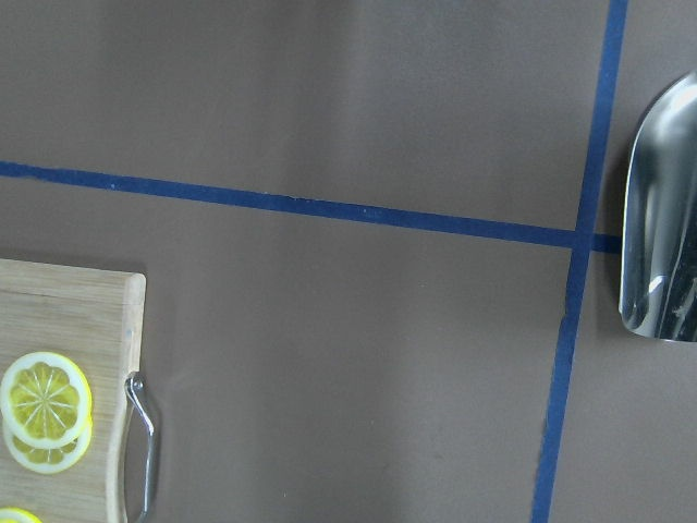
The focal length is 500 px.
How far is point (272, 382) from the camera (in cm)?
30.7
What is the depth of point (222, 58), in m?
0.305
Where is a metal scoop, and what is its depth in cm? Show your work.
Position in the image: (659, 239)
Edge pixels: (658, 98), (658, 337)
Apparent size = 337 - 98 = 239 px
Physical size ≈ 12.6 cm
Depth = focal length · physical size / apparent size = 500 · 12.6 / 239 = 26.4 cm
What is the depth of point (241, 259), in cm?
30.7
